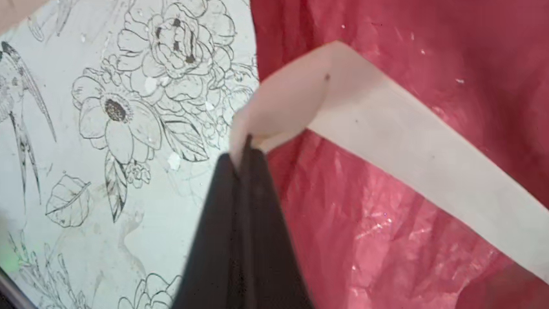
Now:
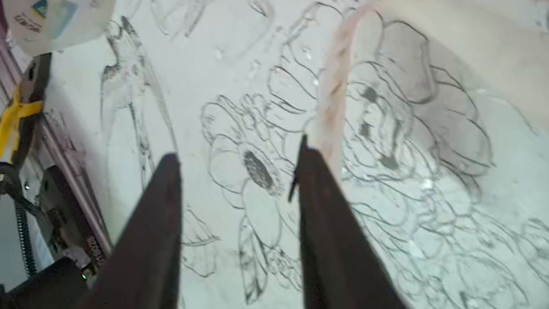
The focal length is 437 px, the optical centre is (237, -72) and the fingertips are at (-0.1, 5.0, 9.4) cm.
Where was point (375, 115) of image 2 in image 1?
[180, 34]
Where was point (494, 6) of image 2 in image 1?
out of view
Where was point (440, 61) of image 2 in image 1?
out of view
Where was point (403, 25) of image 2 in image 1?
out of view
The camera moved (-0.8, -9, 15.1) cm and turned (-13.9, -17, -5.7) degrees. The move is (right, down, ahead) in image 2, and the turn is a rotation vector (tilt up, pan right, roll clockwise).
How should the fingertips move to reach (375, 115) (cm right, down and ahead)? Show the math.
Match in image 1: (180, 34)
Lens distortion: small
Corrected for the turn = (180, 34) rotated by (13.9, 17, 5.7) degrees = (306, -74)
Parallax in y = -74 − 115 = -189 px
Pixels from centre = -74 − (-72) = -2 px
Depth = (focal length × move down − pixels from centre × move ahead) / parallax = (437 × (-9) − (-2) × 15.1) / (-189) = (-3933 − (-30.2)) / (-189) = -3902.8 / (-189) = 20.6 cm
Right of the camera ≈ 6.5 cm
Down from the camera ≈ 8.3 cm
Offset = (right, down, depth) − fingertips = (6.5, 8.3, 20.6) − (-0.1, 5.0, 9.4) = (6.6, 3.3, 11.2) cm
Would closing now pinch that exact spot? no
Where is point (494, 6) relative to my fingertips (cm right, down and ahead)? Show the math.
Match in image 1: out of view, so can't triangulate
Estimated depth ≈ 17.1 cm
Right of the camera ≈ 10.1 cm
Down from the camera ≈ 2.9 cm
Offset = (right, down, depth) − fingertips = (10.1, 2.9, 17.1) − (-0.1, 5.0, 9.4) = (10.2, -2.1, 7.7) cm
Would closing now pinch that exact spot? no
